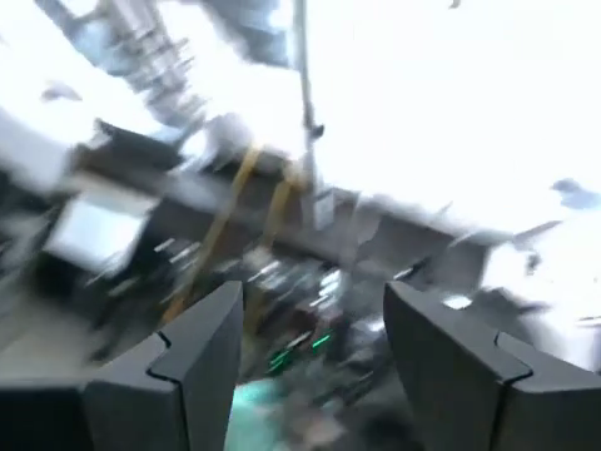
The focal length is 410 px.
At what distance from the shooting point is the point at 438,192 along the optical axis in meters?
4.119

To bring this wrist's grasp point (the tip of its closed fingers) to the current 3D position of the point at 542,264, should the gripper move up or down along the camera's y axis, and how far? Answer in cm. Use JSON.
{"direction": "down", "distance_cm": 34.5}

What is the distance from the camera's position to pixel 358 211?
5.021 metres

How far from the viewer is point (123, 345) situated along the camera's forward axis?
4.472 meters

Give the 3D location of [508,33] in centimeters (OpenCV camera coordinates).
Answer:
(127.2, -117.8, 255.4)

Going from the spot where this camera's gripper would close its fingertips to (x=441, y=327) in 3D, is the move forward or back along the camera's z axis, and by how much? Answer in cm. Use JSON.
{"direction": "back", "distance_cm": 3.1}

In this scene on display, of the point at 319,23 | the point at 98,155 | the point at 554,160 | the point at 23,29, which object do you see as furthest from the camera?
the point at 98,155

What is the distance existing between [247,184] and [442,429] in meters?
5.165

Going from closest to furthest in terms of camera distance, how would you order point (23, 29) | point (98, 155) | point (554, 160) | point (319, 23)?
point (319, 23) → point (554, 160) → point (23, 29) → point (98, 155)

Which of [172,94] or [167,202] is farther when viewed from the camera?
[167,202]

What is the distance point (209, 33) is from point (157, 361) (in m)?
3.711

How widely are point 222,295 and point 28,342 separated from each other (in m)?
4.685

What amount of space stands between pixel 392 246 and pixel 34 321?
4.226 m

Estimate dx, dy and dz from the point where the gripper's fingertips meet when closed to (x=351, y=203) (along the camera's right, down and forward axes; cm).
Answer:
(60.8, -28.8, 492.9)

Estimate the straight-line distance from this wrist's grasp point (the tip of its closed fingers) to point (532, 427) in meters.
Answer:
0.062

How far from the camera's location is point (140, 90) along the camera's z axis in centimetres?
407.9

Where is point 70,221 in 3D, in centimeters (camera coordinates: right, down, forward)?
(-262.3, -5.0, 445.7)

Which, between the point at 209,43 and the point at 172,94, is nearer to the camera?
the point at 209,43

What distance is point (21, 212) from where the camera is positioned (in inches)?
144.50

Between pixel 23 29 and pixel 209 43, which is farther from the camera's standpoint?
pixel 23 29

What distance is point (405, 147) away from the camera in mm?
3724

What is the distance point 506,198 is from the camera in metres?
3.887

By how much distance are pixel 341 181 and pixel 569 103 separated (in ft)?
7.074

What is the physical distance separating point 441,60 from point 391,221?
2351 mm

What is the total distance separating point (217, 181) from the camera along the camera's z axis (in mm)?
5100

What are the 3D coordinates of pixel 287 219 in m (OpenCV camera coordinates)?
(-0.175, -0.069, 5.088)

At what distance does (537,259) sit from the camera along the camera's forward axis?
3.889 metres
